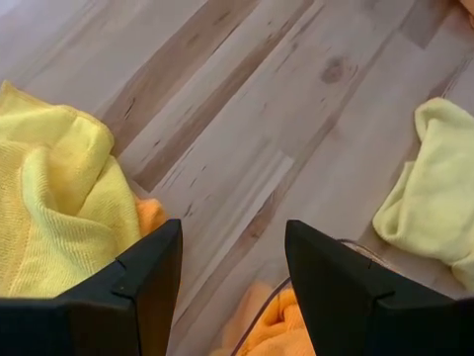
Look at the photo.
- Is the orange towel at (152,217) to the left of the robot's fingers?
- yes
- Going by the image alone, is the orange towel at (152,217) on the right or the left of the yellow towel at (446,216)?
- left
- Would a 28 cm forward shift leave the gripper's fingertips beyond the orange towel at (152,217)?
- yes
